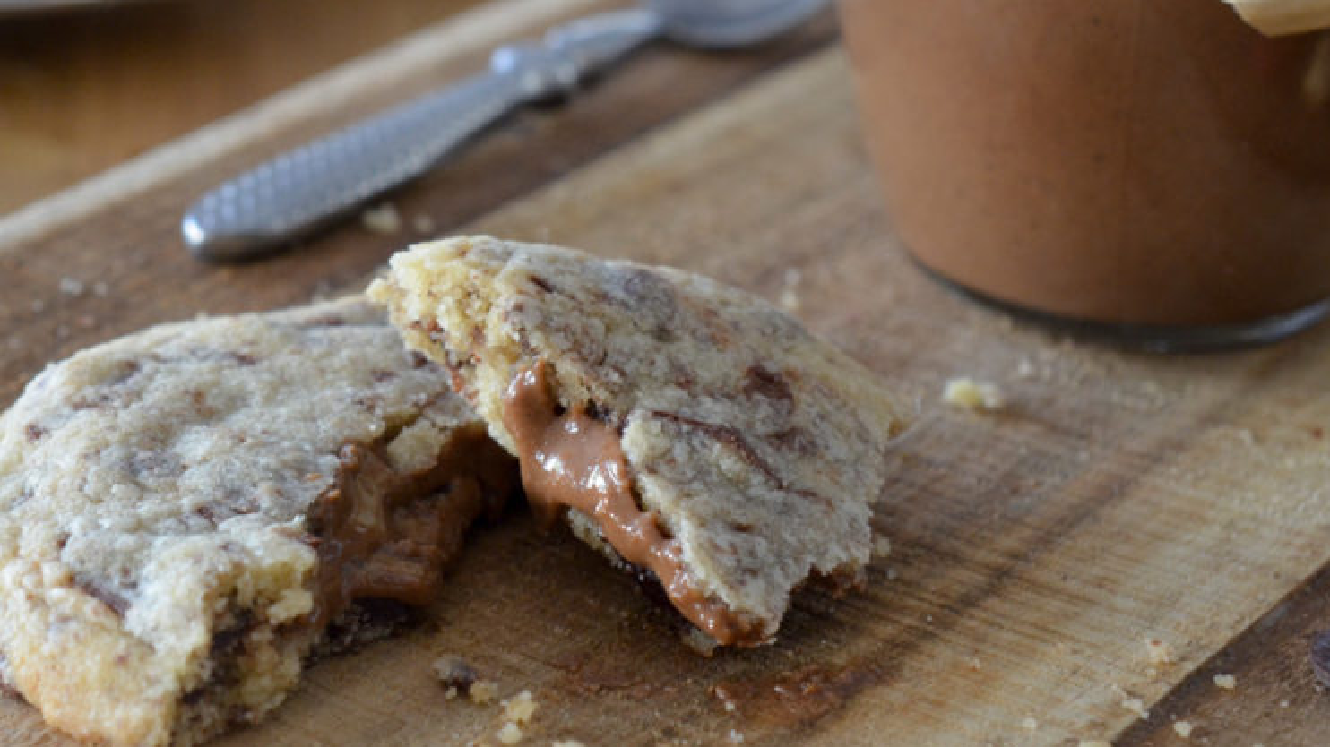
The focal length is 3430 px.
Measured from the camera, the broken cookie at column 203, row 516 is 38.5 cm away.
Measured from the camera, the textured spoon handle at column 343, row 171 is 47.4 cm away.
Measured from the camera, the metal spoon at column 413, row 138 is 48.2 cm away.
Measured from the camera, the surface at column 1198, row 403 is 44.0 cm away.
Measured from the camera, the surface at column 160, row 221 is 47.3 cm away.
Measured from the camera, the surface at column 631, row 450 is 38.7 cm away.
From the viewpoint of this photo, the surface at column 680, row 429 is 39.0 cm away.
